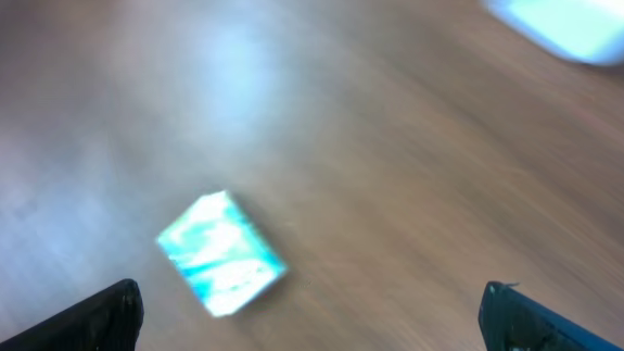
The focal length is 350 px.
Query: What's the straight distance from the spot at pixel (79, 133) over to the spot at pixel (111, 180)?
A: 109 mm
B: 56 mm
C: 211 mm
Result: B
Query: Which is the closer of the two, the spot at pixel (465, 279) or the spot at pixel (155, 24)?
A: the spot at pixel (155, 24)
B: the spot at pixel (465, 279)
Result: B
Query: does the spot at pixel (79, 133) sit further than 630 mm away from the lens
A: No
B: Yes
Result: A
